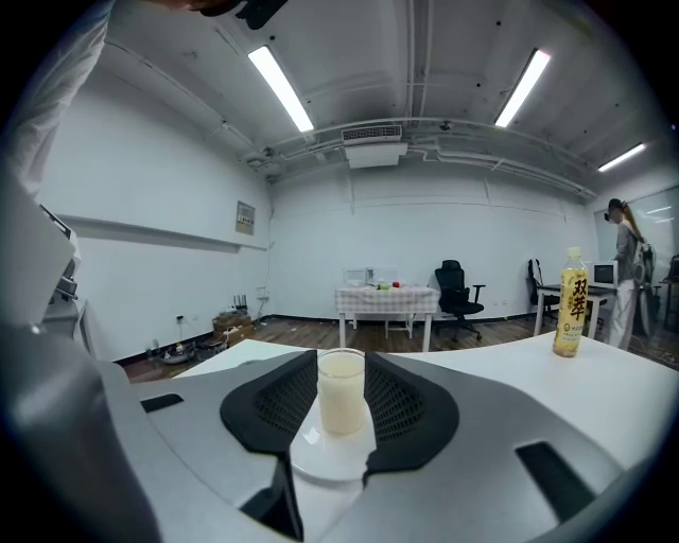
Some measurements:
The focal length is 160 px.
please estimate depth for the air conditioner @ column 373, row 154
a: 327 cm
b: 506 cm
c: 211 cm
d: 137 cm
c

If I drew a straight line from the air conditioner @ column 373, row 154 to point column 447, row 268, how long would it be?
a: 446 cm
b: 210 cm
b

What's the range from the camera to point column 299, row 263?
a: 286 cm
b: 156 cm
a

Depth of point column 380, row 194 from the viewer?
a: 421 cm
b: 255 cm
b

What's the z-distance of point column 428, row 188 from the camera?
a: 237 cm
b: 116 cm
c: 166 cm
a

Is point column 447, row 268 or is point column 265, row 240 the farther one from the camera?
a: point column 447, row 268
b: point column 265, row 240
b

